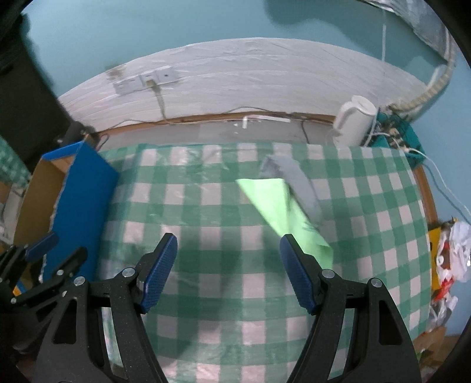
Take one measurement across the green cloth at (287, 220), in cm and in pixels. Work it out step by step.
Real size ≈ 4.9 cm
Endpoints: (274, 230), (302, 210)
Size in the image = √((302 - 274)² + (230 - 210)²) = 34 px
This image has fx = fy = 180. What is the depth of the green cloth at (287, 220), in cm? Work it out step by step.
Distance from the camera = focal length · real size / size in the image = 180 · 4.9 / 34 = 25.9 cm
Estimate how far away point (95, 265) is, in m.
0.240
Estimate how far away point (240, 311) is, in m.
0.207
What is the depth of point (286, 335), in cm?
17.9
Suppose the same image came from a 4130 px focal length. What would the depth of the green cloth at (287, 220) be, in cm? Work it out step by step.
Distance from the camera = focal length · real size / size in the image = 4130 · 4.9 / 34 = 595.2 cm
